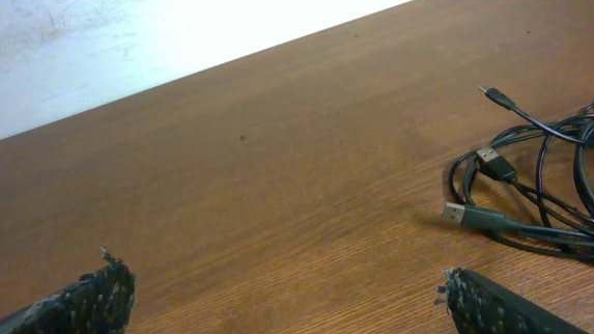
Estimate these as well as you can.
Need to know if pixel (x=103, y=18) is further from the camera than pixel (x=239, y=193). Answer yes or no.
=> yes
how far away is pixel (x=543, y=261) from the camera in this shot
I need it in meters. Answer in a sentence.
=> The camera is 0.216m from pixel (x=543, y=261).
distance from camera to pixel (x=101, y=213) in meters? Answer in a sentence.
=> It's roughly 0.353m from the lens.
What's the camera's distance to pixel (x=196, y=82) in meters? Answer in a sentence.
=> Pixel (x=196, y=82) sits about 0.542m away.
